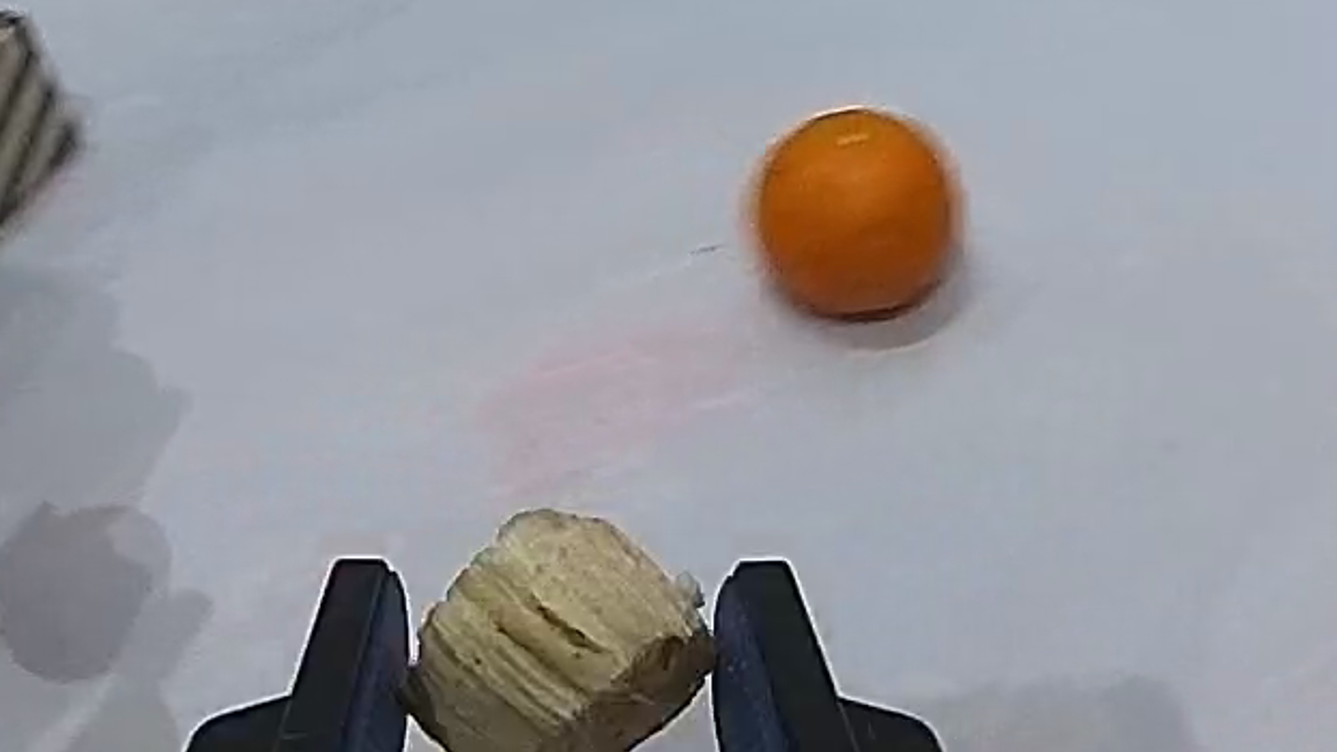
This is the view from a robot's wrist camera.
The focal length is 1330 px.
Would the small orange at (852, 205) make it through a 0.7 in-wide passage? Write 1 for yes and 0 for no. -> 0
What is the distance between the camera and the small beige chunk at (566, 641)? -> 4.3 in
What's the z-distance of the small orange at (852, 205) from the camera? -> 7.8 in
